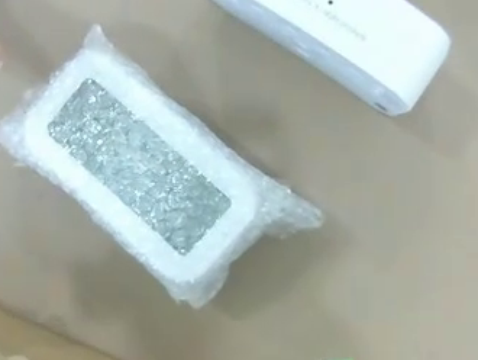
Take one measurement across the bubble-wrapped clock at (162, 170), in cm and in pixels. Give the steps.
True size ≈ 7.8 cm
Edges: (110, 231), (203, 124)
Size in the image = √((203 − 110)² + (231 − 124)²) = 142 px
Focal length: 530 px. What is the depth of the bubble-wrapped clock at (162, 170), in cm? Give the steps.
Distance from the camera = focal length × true size ÷ size in the image = 530 × 7.8 ÷ 142 = 29.1 cm
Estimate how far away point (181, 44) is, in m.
0.33
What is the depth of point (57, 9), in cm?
33.6
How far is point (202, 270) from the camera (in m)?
0.28
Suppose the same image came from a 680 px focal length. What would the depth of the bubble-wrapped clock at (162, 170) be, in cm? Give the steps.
Distance from the camera = focal length × true size ÷ size in the image = 680 × 7.8 ÷ 142 = 37.4 cm
